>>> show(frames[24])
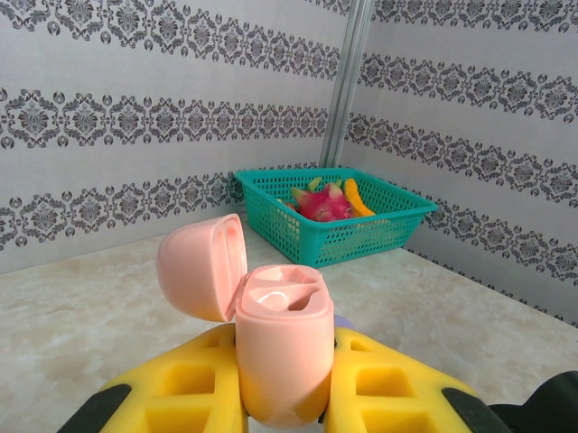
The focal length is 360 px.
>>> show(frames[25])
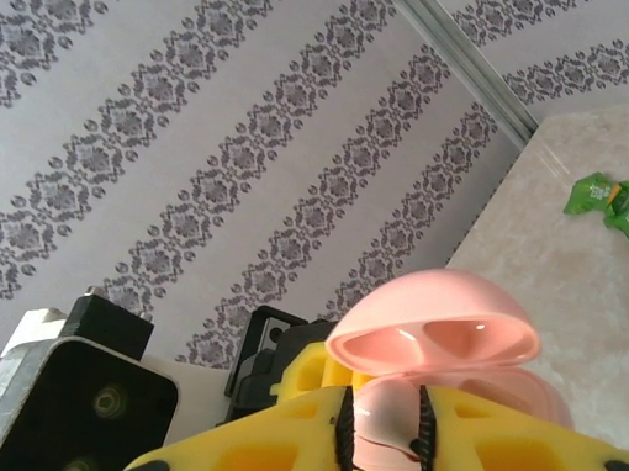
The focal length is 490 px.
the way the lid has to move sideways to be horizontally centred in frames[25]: left.
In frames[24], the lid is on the left.
